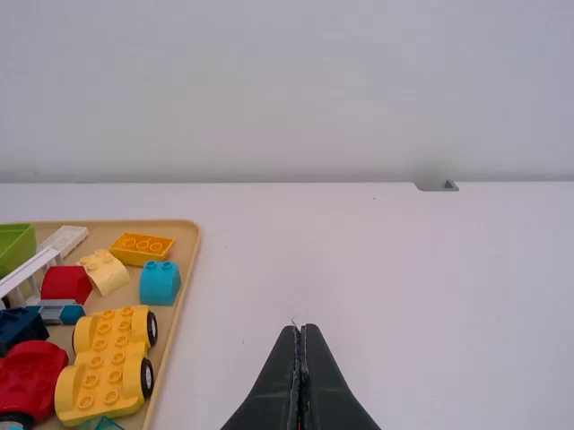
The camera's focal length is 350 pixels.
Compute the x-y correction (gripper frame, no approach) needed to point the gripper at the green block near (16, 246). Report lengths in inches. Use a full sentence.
In the gripper's frame, pointing the fingers straight at the green block near (16, 246) calls for a shift of 11.1 inches to the left and 4.2 inches down.
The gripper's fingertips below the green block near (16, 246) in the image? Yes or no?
Yes.
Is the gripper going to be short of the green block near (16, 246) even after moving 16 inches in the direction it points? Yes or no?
No.
